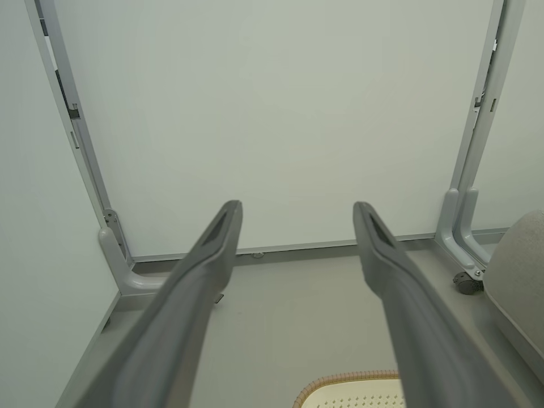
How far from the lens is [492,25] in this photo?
0.591 metres

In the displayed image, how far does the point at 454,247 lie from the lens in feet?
2.577

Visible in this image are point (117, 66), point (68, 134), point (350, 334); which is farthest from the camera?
point (350, 334)

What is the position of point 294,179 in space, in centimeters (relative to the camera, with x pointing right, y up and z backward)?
(6.2, 6.5, -73.3)

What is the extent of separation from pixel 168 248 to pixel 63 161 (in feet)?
1.198

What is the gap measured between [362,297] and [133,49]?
2.616ft

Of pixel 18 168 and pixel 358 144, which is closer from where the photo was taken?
pixel 18 168

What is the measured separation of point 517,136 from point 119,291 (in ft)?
3.704

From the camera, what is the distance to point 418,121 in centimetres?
68.4

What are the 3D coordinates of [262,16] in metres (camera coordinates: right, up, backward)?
(-0.019, 0.387, -0.557)

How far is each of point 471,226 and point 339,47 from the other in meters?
0.706

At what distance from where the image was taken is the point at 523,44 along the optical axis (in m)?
0.606

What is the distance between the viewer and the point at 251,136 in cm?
67.2

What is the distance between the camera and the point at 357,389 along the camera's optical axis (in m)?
0.429

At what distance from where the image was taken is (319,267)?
853 millimetres

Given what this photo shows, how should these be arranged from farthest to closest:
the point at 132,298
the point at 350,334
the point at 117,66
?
the point at 132,298 > the point at 350,334 > the point at 117,66

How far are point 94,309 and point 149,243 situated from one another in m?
0.230

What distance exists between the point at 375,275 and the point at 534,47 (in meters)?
0.909

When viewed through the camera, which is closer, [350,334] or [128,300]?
[350,334]

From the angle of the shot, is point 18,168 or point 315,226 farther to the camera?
point 315,226

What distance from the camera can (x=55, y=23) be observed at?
53.1cm

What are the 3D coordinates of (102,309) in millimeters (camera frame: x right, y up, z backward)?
(-364, -227, -615)

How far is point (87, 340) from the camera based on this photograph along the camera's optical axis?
56.1 centimetres
